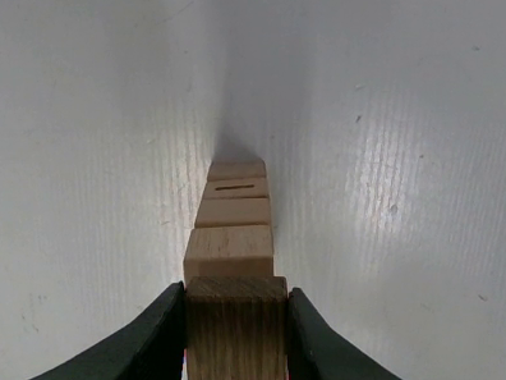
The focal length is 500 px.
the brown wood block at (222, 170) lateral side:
Left
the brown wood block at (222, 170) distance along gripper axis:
4 inches
